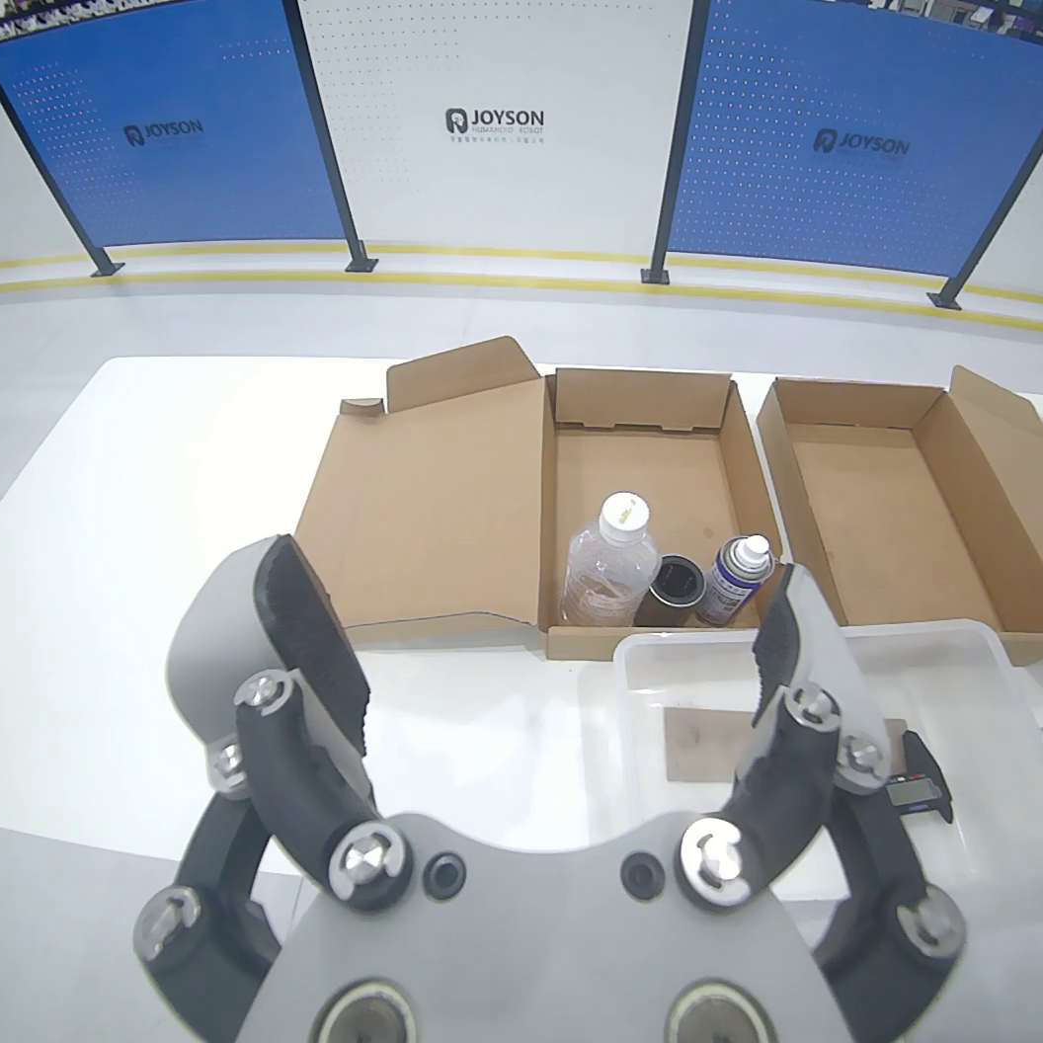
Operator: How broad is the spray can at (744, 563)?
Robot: 1.6 in
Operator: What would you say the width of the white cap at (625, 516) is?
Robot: 1.2 in
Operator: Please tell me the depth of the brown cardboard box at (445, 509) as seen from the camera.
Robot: 18.7 in
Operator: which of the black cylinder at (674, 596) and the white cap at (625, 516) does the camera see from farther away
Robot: The black cylinder
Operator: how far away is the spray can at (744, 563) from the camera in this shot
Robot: 14.5 in
